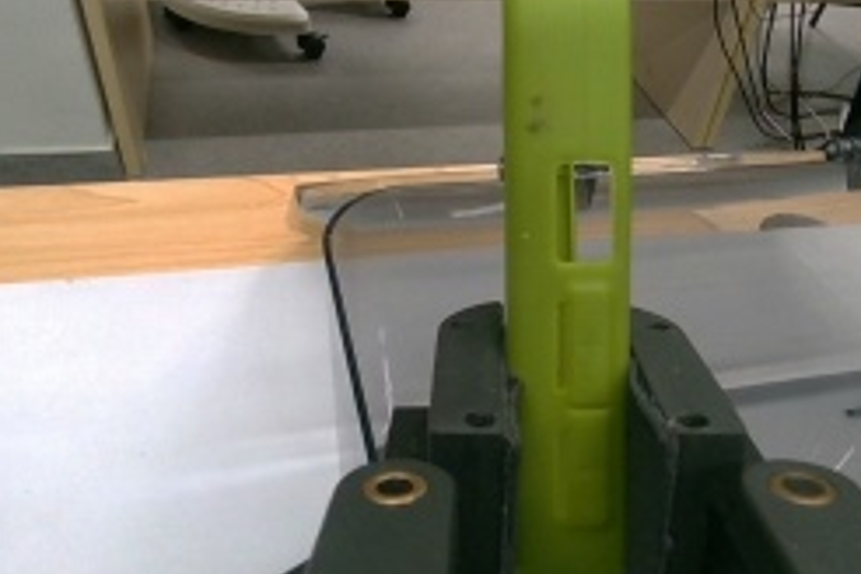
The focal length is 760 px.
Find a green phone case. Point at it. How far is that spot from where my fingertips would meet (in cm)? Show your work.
Where the fingertips would meet: pixel (542, 375), depth ≈ 11.4 cm
Green phone case: pixel (572, 341), depth ≈ 9.2 cm
Ahead = object depth - fingertip depth = 9.2 - 11.4 = -2.2 cm
Right of the fingertips ≈ 0.2 cm
Down from the fingertips ≈ -0.5 cm
Distance = sqrt(ahead^2 + right^2 + down^2) = sqrt((-2.2)^2 + 0.2^2 + (-0.5)^2) = 2.3 cm
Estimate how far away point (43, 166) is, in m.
1.33
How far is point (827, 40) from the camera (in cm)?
206.3
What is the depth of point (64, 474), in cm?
23.0
